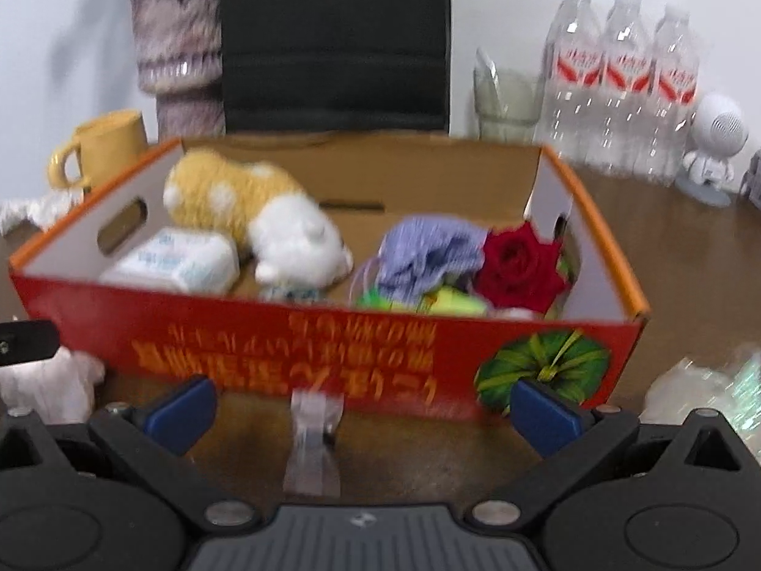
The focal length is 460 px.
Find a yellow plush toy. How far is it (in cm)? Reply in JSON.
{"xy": [257, 205], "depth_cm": 29.2}
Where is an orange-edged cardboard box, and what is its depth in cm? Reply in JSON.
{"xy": [395, 362], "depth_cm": 18.6}
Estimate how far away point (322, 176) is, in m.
0.39
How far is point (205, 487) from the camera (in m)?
0.06
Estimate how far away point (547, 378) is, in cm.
17.9
